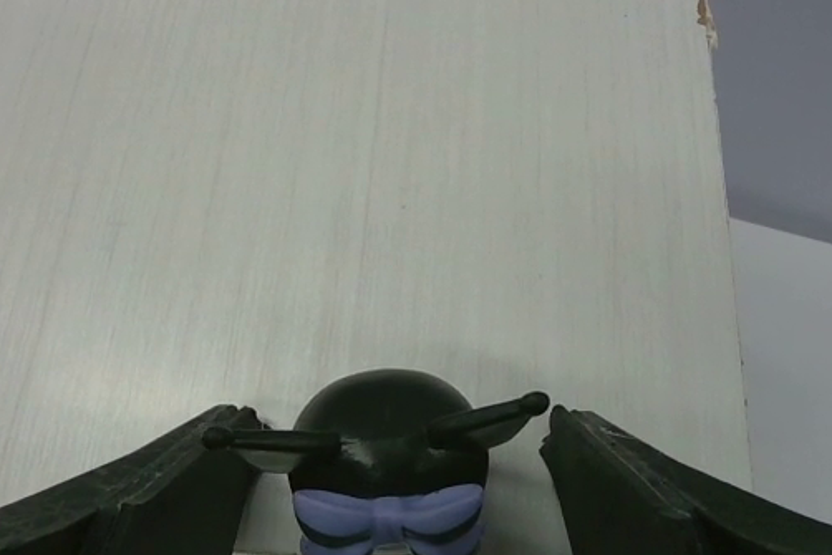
how far sideways is the top board at x=290, y=156 from the tool tip
Report lengths in mm. Tell me briefly.
Probably 27 mm to the left.

find the forward offset of the top board at x=290, y=156 from the fingertips along the gripper's pointing direction
Report lengths in mm. Tell me briefly.
Roughly 62 mm.

